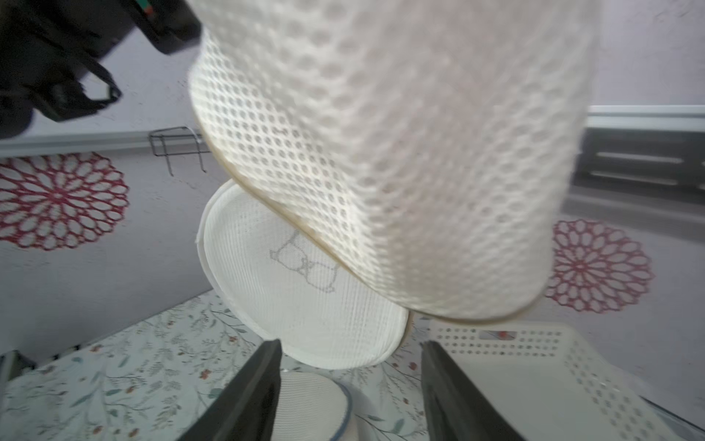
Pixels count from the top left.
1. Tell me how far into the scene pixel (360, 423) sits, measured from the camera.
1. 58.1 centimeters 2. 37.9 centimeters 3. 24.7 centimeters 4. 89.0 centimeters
2. 37.9 centimeters
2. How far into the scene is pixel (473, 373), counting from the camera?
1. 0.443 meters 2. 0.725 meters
1. 0.443 meters
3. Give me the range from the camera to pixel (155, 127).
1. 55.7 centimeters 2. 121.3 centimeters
1. 55.7 centimeters
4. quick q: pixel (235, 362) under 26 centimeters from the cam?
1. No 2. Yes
1. No
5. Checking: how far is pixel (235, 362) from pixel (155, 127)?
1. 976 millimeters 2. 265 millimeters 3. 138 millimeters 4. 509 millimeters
4. 509 millimeters
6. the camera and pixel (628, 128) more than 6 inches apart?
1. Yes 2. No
1. Yes
